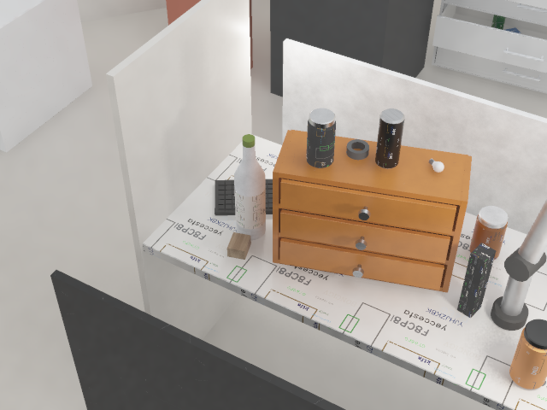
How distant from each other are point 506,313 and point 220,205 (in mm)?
771

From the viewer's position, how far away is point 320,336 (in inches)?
104.47

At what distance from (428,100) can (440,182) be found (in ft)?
1.821

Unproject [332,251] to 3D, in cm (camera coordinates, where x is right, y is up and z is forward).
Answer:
(13.9, -11.0, 194.5)

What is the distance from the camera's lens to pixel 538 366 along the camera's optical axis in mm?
1703

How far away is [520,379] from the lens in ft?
5.740

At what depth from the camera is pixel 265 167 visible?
2302 mm

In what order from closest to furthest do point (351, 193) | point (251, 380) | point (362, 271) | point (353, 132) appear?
point (251, 380) < point (351, 193) < point (362, 271) < point (353, 132)

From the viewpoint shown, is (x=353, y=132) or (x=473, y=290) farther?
(x=353, y=132)

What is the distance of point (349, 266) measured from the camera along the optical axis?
1964 millimetres

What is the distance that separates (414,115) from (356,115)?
190 mm

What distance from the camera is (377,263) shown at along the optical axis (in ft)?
6.353

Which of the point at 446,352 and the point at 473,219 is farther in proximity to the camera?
the point at 473,219

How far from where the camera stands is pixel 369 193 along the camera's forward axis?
5.925 ft

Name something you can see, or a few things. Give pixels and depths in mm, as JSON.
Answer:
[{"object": "jar", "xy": [490, 229], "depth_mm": 1963}, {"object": "box", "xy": [476, 279], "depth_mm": 1824}]

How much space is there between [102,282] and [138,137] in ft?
3.458

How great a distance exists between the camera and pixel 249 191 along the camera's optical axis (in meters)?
1.979

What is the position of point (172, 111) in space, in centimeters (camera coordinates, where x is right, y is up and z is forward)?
(-24.5, 22.7, 198.8)
